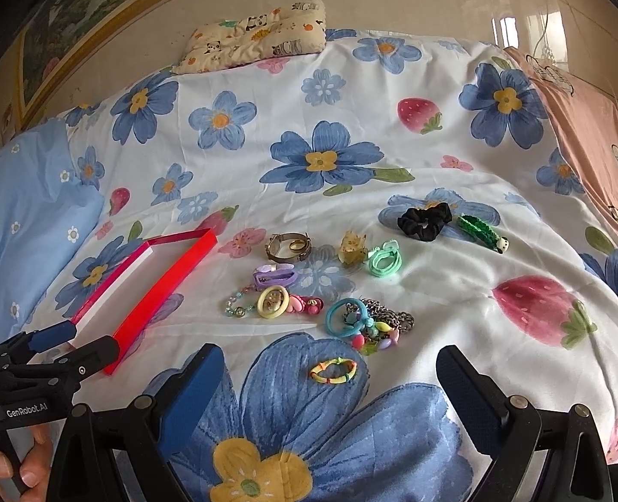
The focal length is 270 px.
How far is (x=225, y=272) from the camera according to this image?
0.346 metres

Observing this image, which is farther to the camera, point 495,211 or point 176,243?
point 176,243

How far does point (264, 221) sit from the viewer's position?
1.424ft

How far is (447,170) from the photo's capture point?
47.4 cm

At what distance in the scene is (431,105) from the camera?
53.2 centimetres

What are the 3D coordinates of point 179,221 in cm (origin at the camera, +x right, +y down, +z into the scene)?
(-29.5, -7.1, 55.5)

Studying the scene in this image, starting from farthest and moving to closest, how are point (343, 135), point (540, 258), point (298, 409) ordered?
point (343, 135)
point (540, 258)
point (298, 409)

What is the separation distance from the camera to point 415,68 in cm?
51.3

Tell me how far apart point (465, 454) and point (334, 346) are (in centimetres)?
13.3

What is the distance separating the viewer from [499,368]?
5.57 inches

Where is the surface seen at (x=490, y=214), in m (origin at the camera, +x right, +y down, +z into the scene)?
(0.259, -0.058, 0.316)

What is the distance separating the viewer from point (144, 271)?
41.8cm

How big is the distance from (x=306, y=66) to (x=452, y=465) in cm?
75.0

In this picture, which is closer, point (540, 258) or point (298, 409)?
point (298, 409)

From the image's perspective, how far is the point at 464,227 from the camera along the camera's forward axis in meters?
0.299

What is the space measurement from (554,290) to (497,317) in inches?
3.62

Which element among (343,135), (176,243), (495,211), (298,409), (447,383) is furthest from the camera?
(343,135)

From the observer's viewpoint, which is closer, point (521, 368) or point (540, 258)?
point (521, 368)

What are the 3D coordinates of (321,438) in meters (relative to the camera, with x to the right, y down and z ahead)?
(0.006, 0.119, 0.138)

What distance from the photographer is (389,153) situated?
0.550m

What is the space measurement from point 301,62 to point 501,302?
2.172ft

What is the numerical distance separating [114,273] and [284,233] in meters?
0.347

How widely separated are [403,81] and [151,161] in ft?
2.313
